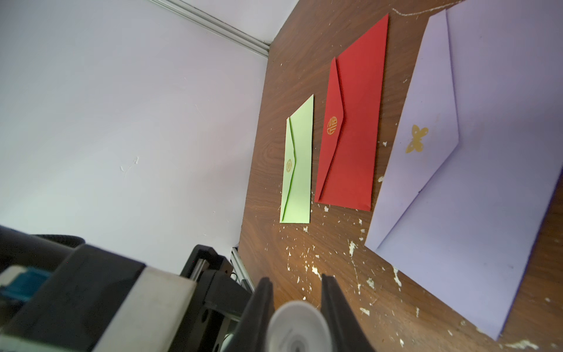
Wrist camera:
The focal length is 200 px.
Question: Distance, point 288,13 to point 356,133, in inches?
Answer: 22.8 in

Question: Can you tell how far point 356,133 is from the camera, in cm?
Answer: 28.3 cm

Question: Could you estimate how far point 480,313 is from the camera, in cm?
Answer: 13.7 cm

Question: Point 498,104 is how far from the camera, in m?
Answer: 0.148 m

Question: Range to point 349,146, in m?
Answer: 0.292 m

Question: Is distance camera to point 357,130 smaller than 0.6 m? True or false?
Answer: true

